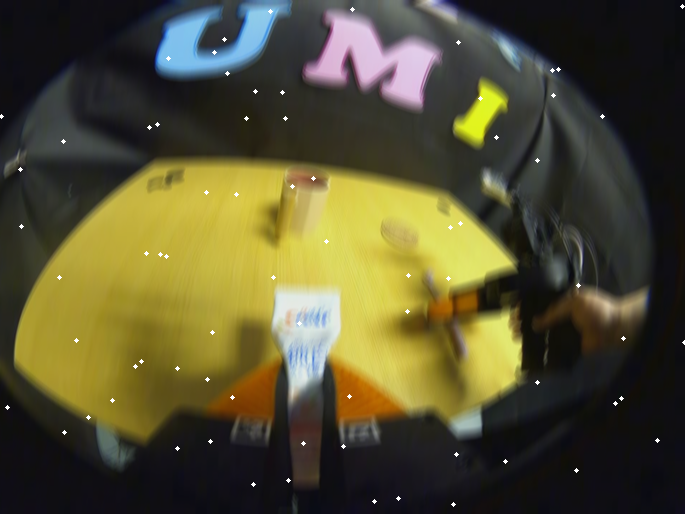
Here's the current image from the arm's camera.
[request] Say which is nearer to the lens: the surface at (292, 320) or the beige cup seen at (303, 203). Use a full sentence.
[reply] Of the surface at (292, 320) and the beige cup seen at (303, 203), the shallower in depth is the surface at (292, 320).
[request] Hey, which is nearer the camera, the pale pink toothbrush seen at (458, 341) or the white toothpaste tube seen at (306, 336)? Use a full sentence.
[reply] Between the white toothpaste tube seen at (306, 336) and the pale pink toothbrush seen at (458, 341), the nearer to the camera turns out to be the white toothpaste tube.
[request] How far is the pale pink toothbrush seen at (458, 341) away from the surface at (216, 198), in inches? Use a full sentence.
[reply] The actual distance between the pale pink toothbrush seen at (458, 341) and the surface at (216, 198) is close to 21.0 in.
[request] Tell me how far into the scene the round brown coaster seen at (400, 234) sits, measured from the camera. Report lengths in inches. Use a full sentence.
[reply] The distance from the camera to the round brown coaster seen at (400, 234) is 19.2 in.
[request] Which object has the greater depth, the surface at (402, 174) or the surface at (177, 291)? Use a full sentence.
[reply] Of the surface at (402, 174) and the surface at (177, 291), the one sitting further away is the surface at (402, 174).
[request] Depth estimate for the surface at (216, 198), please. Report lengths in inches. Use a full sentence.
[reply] In this image, the depth of the surface at (216, 198) is roughly 16.0 in.
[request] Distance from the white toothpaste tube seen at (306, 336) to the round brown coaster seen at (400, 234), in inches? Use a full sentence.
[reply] A straight line from the round brown coaster seen at (400, 234) to the white toothpaste tube seen at (306, 336) would be 15.8 in long.
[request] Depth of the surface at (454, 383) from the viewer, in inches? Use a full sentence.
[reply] By my estimate, the surface at (454, 383) is 9.7 in from the camera.
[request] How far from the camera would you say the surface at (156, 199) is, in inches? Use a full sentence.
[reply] The surface at (156, 199) is at a depth of 13.9 in.
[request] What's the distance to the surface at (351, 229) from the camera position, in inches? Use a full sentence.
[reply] The surface at (351, 229) has a depth from the camera of 17.7 in.
